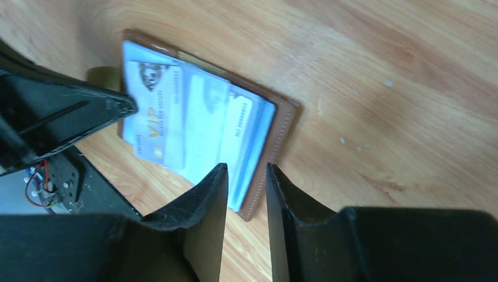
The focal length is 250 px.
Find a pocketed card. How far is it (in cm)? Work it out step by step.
Location: (154, 79)
Edges: (153, 63), (160, 163)
Span in pixels = √((160 - 153)² + (163 - 63)²) = 100 px
Real span ≈ 8.5 cm
Distance = focal length × real span / span in pixels = 250 × 8.5 / 100 = 21.2 cm
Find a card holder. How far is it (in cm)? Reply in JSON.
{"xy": [284, 113], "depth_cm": 16.4}
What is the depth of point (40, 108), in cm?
18.5
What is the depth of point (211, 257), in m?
0.08
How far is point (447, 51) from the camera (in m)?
0.12
